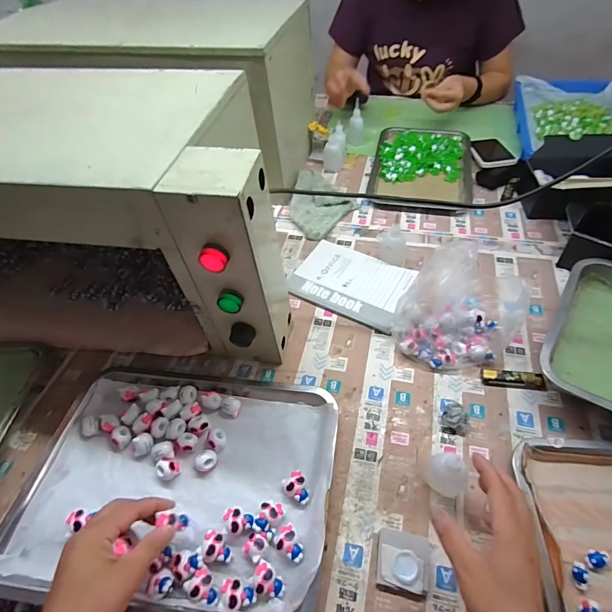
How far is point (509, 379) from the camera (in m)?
0.498
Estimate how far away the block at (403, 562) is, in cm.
38.2
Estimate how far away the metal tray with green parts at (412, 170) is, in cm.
83.0
